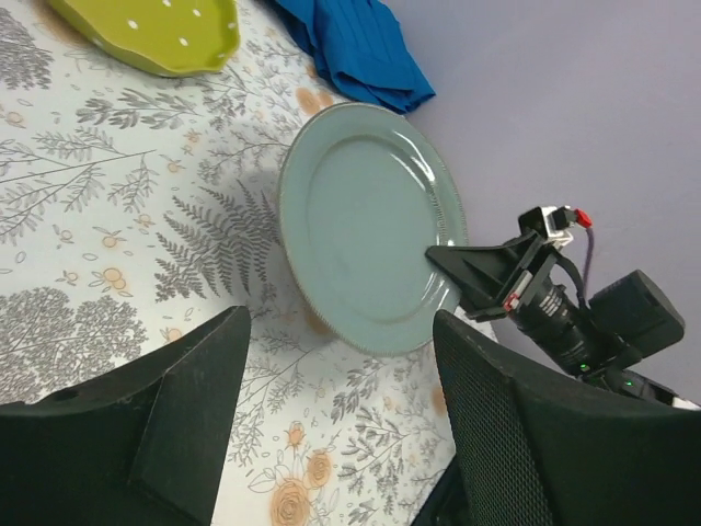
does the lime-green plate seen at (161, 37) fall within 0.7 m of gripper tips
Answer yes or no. Yes.
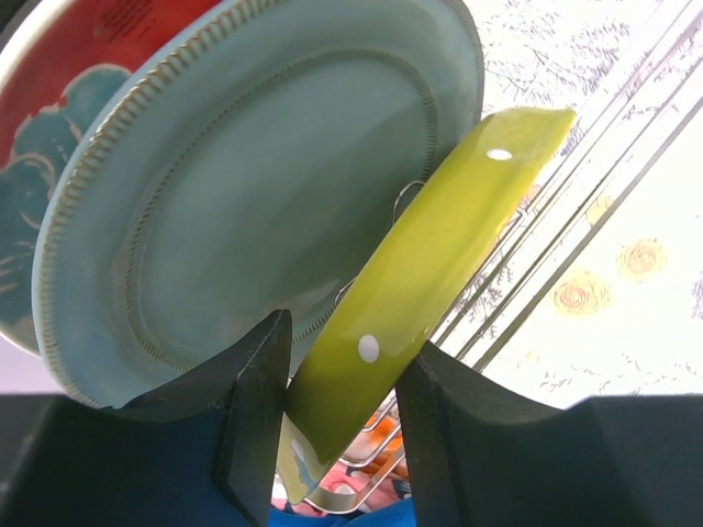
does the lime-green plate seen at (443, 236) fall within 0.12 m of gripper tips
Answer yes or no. Yes.
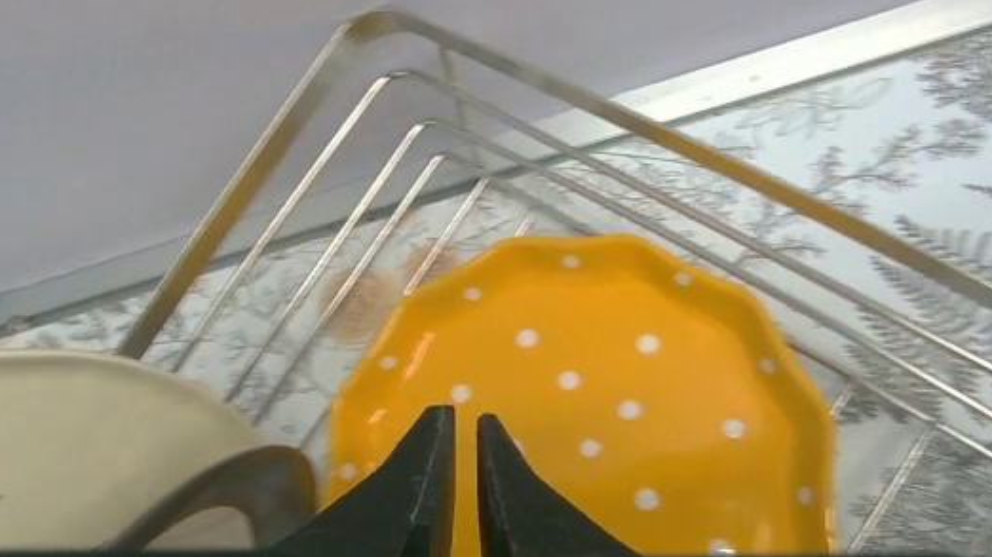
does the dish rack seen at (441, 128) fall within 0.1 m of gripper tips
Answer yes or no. No.
